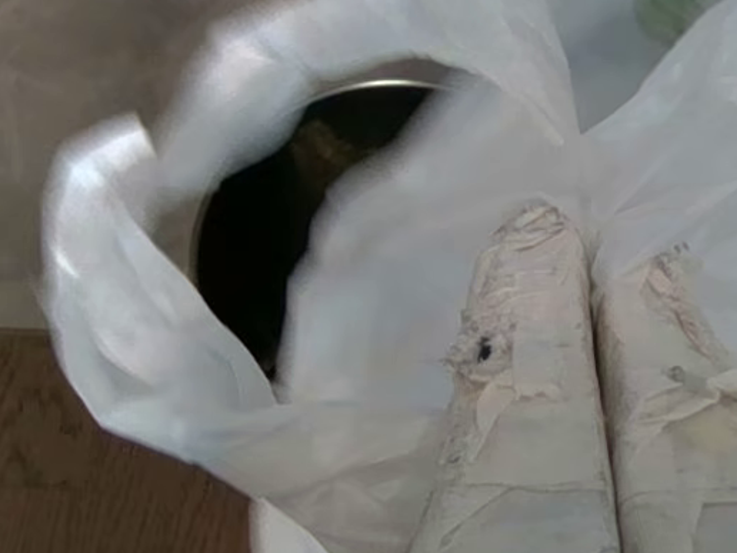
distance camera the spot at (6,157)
about 918 millimetres
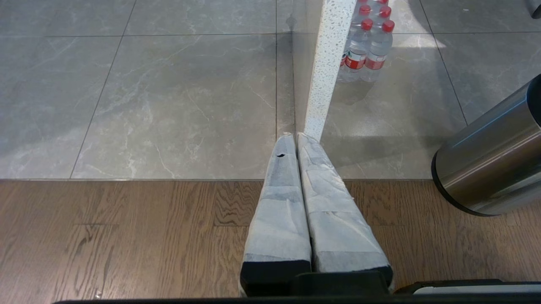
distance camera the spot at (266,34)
about 1079 millimetres
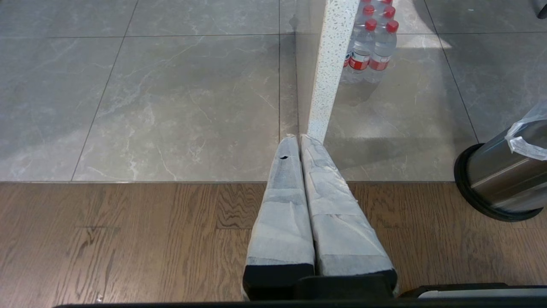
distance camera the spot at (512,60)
about 989 millimetres
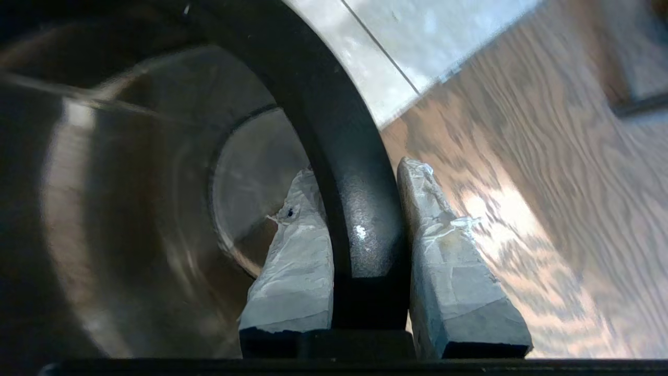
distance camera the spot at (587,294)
about 401 millimetres
